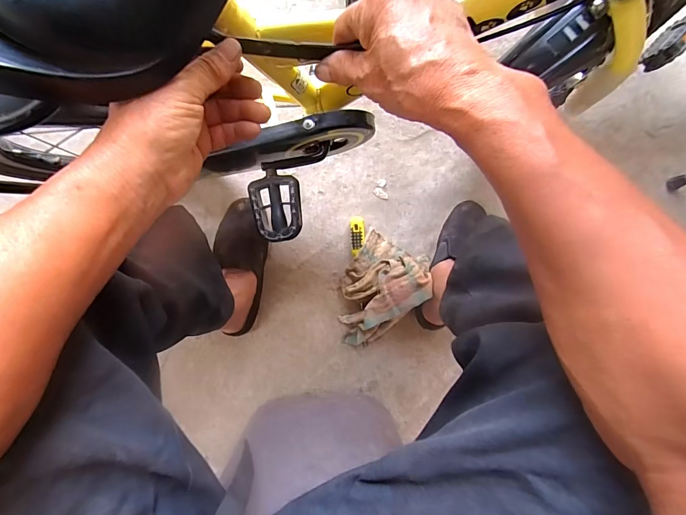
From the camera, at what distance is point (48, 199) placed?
0.193 metres

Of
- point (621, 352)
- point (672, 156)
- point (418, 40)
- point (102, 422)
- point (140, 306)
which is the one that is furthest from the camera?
point (672, 156)

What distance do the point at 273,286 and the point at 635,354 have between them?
0.598 m

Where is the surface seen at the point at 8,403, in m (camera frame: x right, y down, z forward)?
(-0.168, 0.073, 0.180)

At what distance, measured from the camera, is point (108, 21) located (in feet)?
0.583

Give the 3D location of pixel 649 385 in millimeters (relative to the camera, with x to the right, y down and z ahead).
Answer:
(141, 59, 165)

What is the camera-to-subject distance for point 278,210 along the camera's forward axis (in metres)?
0.469

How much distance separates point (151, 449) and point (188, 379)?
45.5 cm

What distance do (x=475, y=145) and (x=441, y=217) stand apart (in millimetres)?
517

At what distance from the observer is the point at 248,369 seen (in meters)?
0.711

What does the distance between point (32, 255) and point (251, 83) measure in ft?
0.606

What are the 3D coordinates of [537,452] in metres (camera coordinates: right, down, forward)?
(0.126, 0.126, 0.232)

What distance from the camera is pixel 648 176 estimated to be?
710 millimetres

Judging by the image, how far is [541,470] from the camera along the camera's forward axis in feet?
0.751

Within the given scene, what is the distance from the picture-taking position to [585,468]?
0.716 feet

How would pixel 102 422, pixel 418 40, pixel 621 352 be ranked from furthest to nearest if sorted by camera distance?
pixel 102 422, pixel 418 40, pixel 621 352

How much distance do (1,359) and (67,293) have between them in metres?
0.040

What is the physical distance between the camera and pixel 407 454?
0.287m

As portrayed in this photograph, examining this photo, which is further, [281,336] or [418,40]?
[281,336]

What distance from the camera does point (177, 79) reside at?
0.220 m

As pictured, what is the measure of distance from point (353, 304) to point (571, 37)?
1.672 ft

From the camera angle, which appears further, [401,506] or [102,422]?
[401,506]

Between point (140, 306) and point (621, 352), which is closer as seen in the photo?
point (621, 352)
